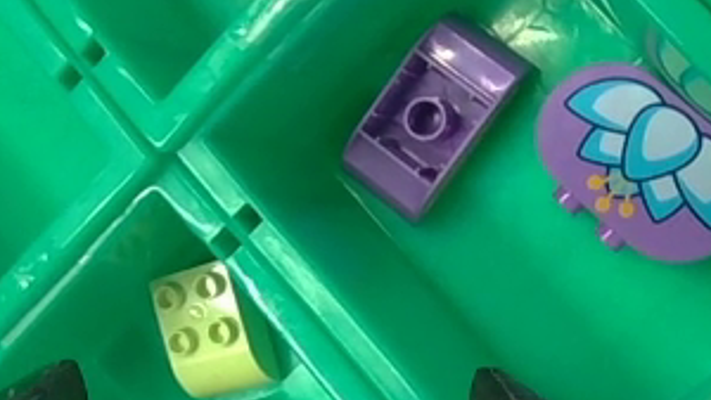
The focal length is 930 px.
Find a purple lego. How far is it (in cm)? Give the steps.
Location: (420, 131)
Edges: (375, 190), (489, 36)
Apparent size = sqrt((489 - 375)**2 + (190 - 36)**2) = 192 px
Actual size ~ 5.9 cm
Distance from the camera = focal length * actual size / apparent size = 930 * 5.9 / 192 = 28.6 cm
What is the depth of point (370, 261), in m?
0.284
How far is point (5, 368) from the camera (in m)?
0.291
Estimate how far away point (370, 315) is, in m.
0.251
